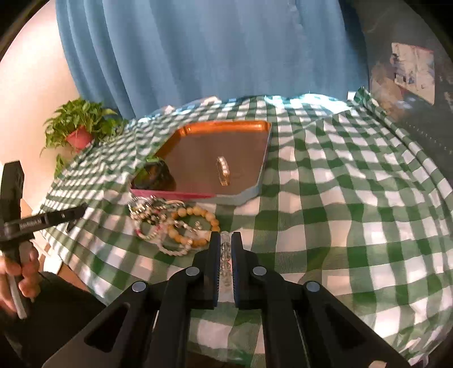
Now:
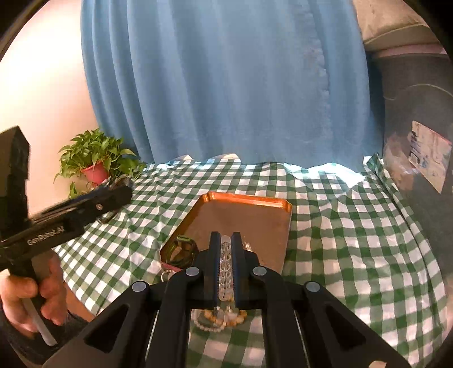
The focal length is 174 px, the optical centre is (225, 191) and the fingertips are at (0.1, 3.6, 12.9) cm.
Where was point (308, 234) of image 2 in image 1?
[291, 145]
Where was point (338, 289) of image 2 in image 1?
[336, 195]
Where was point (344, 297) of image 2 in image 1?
[346, 204]
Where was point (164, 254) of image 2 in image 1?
[134, 181]
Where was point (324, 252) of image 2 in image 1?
[312, 161]
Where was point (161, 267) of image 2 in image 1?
[131, 196]
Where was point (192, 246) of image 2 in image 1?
[162, 167]
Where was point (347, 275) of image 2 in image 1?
[345, 182]
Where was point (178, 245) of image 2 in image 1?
[148, 170]
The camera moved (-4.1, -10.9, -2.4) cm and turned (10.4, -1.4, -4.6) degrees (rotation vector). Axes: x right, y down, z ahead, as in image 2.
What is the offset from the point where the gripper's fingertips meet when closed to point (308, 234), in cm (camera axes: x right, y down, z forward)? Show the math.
Match in image 1: (291, 145)
Lens distortion: too large to triangulate
Depth by eye ≈ 32.4 cm
Right of the camera ≈ 17.1 cm
Down from the camera ≈ 8.9 cm
Offset = (right, down, depth) - fingertips = (17.1, 8.9, 32.4) - (0.1, 3.6, 12.9) = (17.0, 5.3, 19.5) cm
Would the fingertips close on that exact spot? no
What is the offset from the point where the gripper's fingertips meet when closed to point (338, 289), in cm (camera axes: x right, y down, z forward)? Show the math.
Match in image 1: (336, 195)
Lens distortion: too large to triangulate
Depth by eye ≈ 20.5 cm
Right of the camera ≈ 18.3 cm
Down from the camera ≈ 15.9 cm
Offset = (right, down, depth) - fingertips = (18.3, 15.9, 20.5) - (0.1, 3.6, 12.9) = (18.2, 12.3, 7.6) cm
Would the fingertips close on that exact spot? no
